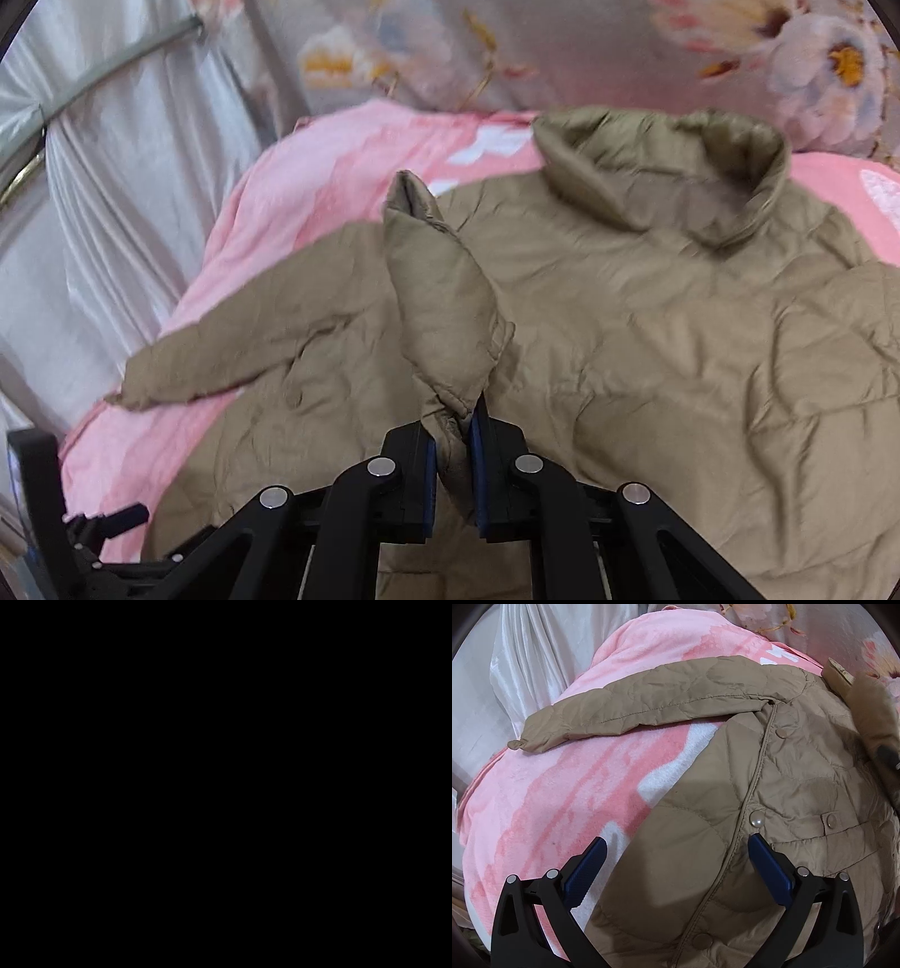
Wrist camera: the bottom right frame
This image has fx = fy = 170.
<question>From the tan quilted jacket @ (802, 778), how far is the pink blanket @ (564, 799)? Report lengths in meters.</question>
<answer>0.23 meters</answer>
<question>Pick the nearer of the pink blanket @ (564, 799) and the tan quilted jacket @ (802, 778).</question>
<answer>The tan quilted jacket</answer>
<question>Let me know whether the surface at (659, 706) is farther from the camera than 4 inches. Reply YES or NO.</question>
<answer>YES</answer>
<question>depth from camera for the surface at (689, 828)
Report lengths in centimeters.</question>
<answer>11 centimeters</answer>
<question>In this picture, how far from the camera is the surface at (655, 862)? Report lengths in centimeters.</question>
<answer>10 centimeters</answer>
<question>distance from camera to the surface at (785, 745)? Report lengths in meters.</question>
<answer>0.14 meters</answer>
